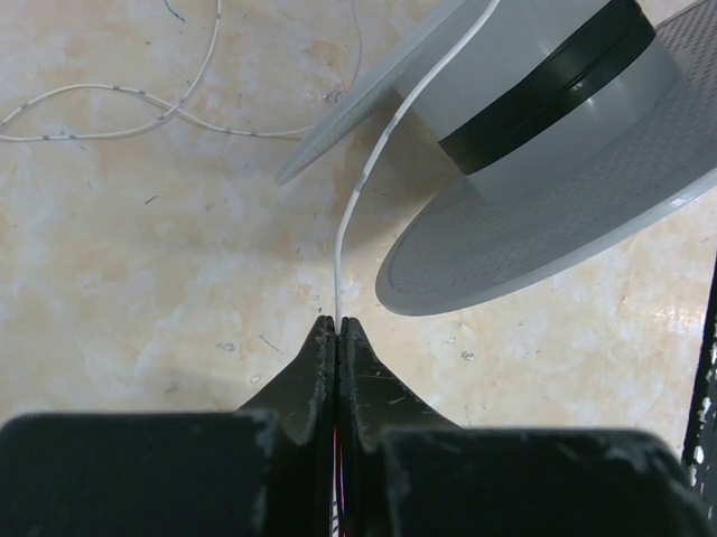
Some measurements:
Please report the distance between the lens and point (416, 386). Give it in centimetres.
29.7 centimetres
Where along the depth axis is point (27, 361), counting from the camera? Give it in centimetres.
25.3 centimetres
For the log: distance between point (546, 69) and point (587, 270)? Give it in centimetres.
19.3 centimetres
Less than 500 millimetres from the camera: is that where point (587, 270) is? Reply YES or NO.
YES
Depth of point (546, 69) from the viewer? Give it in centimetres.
15.2 centimetres
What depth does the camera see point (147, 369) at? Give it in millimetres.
266 millimetres
